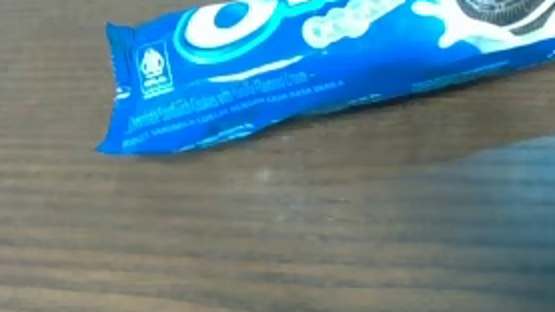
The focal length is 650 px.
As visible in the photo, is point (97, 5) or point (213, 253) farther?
point (97, 5)

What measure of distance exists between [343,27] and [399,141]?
0.044 m

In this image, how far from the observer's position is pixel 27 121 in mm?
254

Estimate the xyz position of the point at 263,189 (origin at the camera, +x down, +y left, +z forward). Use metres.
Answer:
(0.011, 0.004, 0.216)

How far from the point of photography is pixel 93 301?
0.209m

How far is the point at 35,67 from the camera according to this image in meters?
0.268

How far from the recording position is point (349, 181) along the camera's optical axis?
0.210 m

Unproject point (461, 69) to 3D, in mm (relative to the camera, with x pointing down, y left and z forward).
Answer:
(-27, -58, 199)

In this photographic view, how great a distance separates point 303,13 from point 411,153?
0.056 metres

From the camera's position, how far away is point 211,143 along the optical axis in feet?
0.705

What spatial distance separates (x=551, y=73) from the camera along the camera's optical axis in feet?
0.704

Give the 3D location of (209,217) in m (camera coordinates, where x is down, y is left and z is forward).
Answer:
(0.020, 0.021, 0.216)

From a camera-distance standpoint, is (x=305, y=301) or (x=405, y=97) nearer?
(x=305, y=301)

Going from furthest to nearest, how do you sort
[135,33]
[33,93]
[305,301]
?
[33,93] → [135,33] → [305,301]

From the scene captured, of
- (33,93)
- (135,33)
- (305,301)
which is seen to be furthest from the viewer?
(33,93)

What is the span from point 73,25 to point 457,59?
6.19 inches

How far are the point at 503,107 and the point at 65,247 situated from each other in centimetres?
15.1

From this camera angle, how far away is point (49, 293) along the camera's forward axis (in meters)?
0.214

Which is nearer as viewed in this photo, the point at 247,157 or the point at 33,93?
the point at 247,157

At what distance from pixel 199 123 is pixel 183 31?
0.028 meters

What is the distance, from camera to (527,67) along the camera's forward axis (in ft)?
0.714

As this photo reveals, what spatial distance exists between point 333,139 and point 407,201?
0.114ft

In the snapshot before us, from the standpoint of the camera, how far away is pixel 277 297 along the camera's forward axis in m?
0.195
